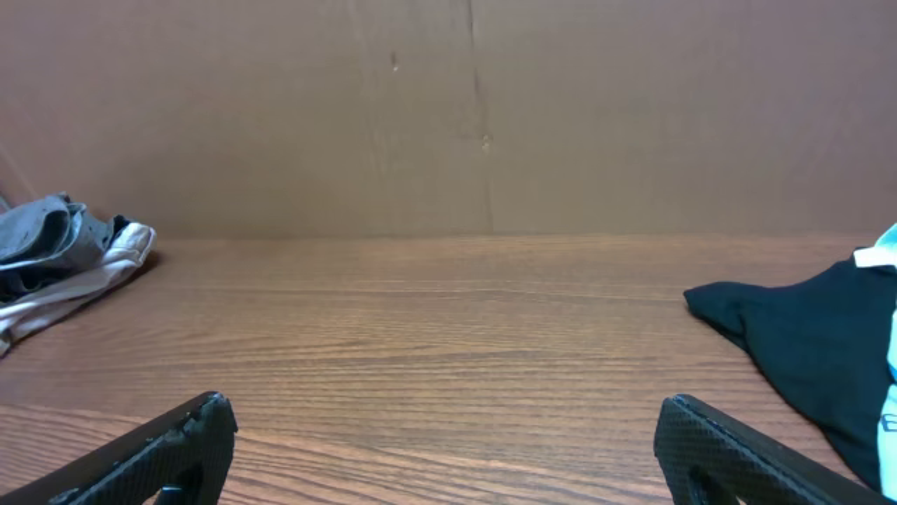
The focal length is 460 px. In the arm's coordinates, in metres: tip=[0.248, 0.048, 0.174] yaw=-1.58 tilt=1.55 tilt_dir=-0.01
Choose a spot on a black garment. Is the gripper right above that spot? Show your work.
Black garment: pixel (810, 327)
Going straight down, the gripper lands: below the image
Error right in the image ≈ 0.267 m
Error up in the image ≈ 0.221 m
Image right, in the arm's axes = (cos(yaw), sin(yaw)) = (cos(-1.58), sin(-1.58)) = (-0.009, -1.000)
Image up, in the arm's axes = (-sin(yaw), cos(yaw)) = (1.000, -0.009)
Move = error right × image right + error up × image up = 0.267 × (-0.009, -1.000) + 0.221 × (1.000, -0.009) = (0.219, -0.269) m
Target = tip + move = (0.248, 0.048) + (0.219, -0.269) = (0.467, -0.221) m
Length of the move = √(0.219² + (-0.269)²) = 0.347 m
Lined up (within 0.02 m)? 0.347 ≥ 0.02, so no
